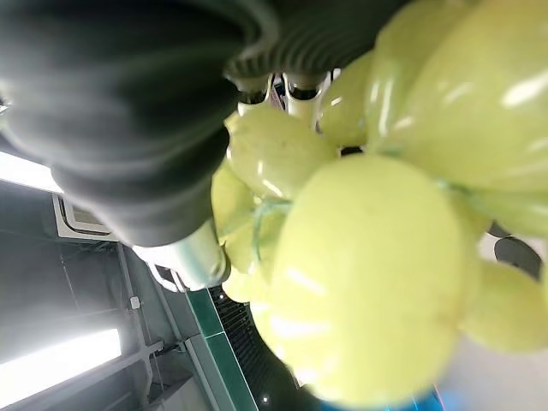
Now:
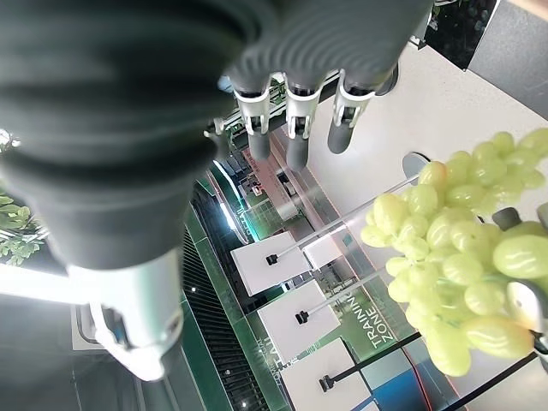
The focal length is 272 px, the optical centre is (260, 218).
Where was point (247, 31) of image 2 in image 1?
on the gripper
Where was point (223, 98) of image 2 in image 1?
on the gripper
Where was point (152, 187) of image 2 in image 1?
on the gripper
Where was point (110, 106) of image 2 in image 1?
on the gripper
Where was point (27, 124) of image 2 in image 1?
on the gripper
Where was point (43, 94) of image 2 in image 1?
on the gripper
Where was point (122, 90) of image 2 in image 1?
on the gripper
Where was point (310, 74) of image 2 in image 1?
on the gripper
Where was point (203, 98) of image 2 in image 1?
on the gripper
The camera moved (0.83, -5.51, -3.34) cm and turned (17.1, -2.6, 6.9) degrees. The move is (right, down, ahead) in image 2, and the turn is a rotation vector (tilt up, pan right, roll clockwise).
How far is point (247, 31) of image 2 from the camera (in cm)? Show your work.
Same point in image 1: it moves with the camera, so can't triangulate
Depth by eye ≈ 5.7 cm
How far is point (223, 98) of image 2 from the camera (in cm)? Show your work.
Same point in image 1: it moves with the camera, so can't triangulate
Depth by eye ≈ 6.1 cm
